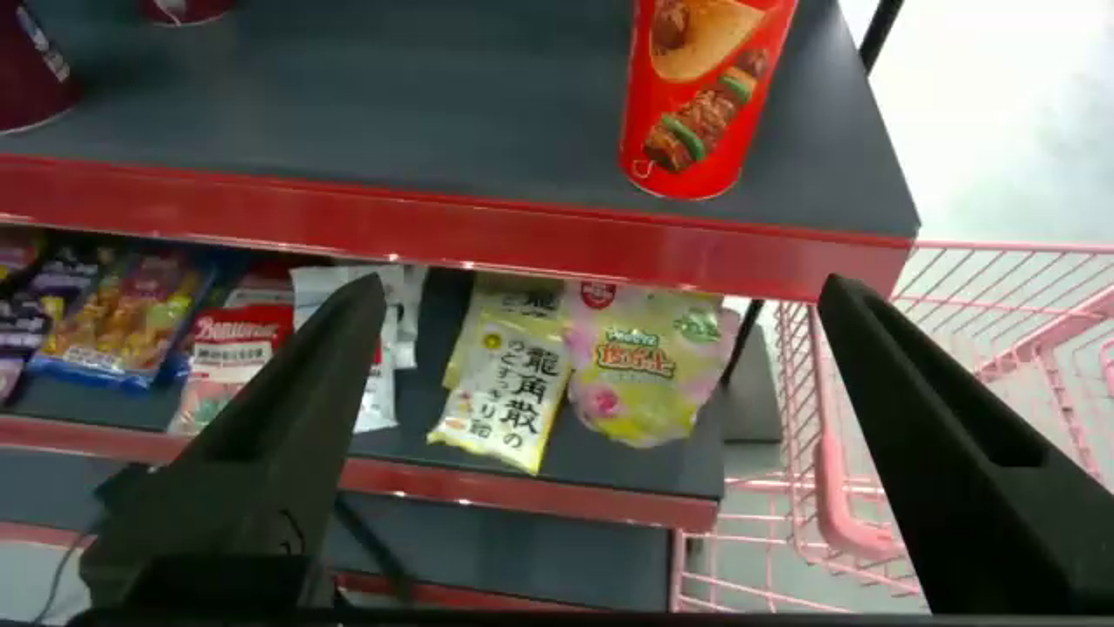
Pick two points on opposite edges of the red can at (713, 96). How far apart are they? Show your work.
True size: about 5.9 cm
Edge pixels: (629, 87), (763, 102)
Apparent size = sqrt((763 - 629)^2 + (102 - 87)^2) = 135 px
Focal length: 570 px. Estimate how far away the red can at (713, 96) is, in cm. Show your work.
Depth = focal length * true size / apparent size = 570 * 5.9 / 135 = 24.9 cm
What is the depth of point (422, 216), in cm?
30.3
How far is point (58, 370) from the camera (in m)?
0.686
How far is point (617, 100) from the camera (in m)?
0.349
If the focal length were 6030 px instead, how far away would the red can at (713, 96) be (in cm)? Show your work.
Depth = focal length * true size / apparent size = 6030 * 5.9 / 135 = 263.5 cm
